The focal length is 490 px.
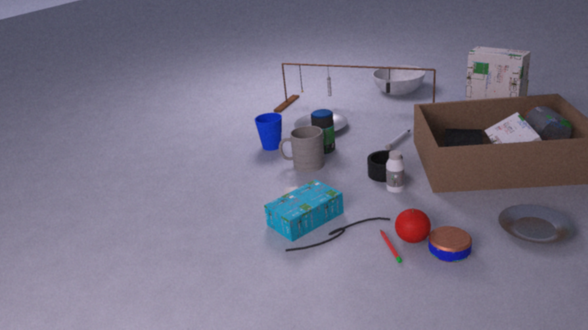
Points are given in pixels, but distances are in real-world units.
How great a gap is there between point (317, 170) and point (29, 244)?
29.79 inches

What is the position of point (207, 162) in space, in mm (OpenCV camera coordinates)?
(-263, -8, 1496)

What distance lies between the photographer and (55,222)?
1.28 metres

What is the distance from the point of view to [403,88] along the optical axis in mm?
1773

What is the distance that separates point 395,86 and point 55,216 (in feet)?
3.88

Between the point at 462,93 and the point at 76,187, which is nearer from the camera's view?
the point at 76,187

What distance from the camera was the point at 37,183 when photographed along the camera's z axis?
4.878ft

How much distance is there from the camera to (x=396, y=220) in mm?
1043

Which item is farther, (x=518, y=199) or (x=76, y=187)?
(x=76, y=187)

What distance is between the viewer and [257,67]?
7.726ft

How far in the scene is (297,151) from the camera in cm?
135.6

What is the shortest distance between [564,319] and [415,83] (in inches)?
43.06

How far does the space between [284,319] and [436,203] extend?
1.621ft

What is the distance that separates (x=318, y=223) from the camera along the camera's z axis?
113.2 centimetres

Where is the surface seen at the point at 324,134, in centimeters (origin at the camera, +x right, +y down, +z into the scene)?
(8.8, -9.0, 143.0)

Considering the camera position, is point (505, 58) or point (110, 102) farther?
point (110, 102)

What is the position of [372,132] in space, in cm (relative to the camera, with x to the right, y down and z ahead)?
(25.2, -10.5, 156.8)

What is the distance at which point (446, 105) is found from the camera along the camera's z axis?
1410 mm

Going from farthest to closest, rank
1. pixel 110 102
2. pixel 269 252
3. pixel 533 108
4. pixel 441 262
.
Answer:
pixel 110 102 → pixel 533 108 → pixel 269 252 → pixel 441 262

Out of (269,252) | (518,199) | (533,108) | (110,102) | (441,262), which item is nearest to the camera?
(441,262)

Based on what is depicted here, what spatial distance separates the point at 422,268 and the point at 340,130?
0.71m

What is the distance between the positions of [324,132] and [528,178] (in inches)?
21.67

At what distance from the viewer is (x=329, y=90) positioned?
1750mm
